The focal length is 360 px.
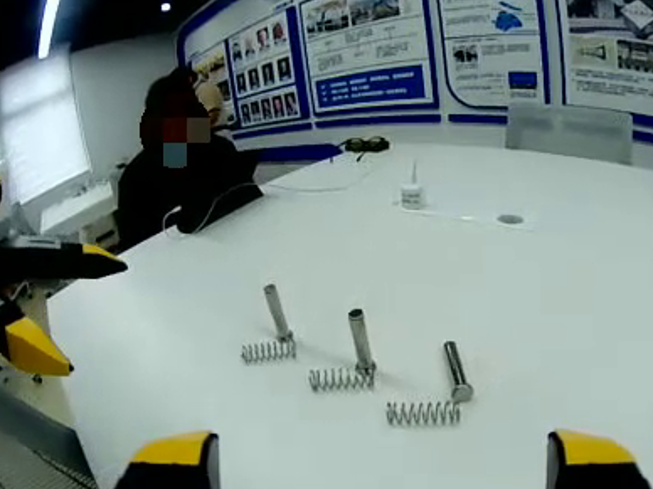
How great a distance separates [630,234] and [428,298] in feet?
1.149

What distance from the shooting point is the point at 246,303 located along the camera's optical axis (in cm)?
41.6

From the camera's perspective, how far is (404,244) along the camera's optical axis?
1.569 feet

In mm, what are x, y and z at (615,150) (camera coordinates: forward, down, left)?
(777, -311, -848)

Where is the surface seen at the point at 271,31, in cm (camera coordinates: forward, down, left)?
(291.2, -202.7, 59.5)

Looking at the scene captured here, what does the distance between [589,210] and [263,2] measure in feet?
11.349

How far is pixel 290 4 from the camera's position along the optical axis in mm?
2636

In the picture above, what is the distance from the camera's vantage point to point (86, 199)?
2060mm

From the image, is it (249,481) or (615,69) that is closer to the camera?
(249,481)

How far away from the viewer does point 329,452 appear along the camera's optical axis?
0.210m

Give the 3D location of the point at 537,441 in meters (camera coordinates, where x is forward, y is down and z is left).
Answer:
(0.174, 0.128, -0.133)

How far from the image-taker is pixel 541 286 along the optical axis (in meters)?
0.325

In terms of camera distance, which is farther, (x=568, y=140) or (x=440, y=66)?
(x=440, y=66)

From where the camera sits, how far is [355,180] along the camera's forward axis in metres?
0.839

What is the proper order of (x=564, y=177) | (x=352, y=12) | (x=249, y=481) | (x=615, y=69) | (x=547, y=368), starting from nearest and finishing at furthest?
(x=249, y=481) → (x=547, y=368) → (x=564, y=177) → (x=615, y=69) → (x=352, y=12)

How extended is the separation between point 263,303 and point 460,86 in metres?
2.189

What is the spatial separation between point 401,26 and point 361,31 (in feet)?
1.167

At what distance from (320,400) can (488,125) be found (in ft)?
7.402

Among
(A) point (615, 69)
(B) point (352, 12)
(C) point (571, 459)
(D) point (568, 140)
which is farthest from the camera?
(B) point (352, 12)

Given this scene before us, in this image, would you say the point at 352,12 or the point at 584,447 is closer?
the point at 584,447

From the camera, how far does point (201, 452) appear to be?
0.313 feet

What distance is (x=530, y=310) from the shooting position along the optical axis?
297 millimetres

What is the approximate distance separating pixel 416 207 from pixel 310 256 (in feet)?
0.691
